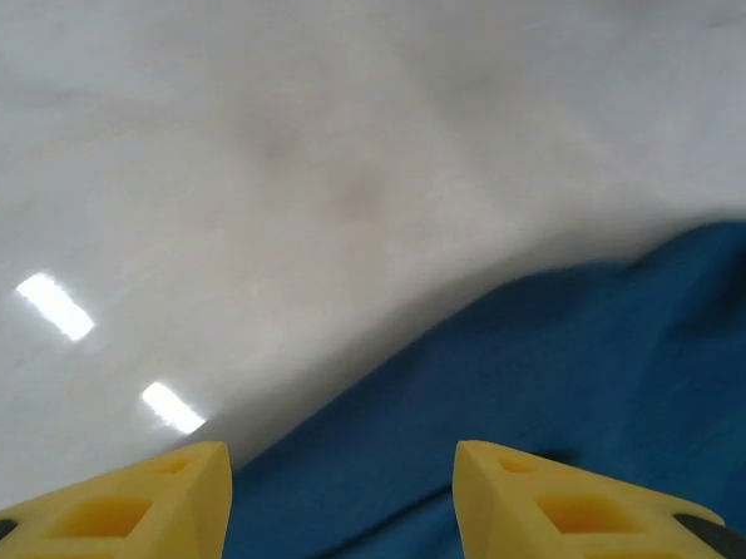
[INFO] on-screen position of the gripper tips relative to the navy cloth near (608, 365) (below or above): below
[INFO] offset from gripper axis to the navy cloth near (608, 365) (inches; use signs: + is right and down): 3.8, 1.2
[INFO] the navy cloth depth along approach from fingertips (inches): 3.0
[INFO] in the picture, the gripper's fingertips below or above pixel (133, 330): below
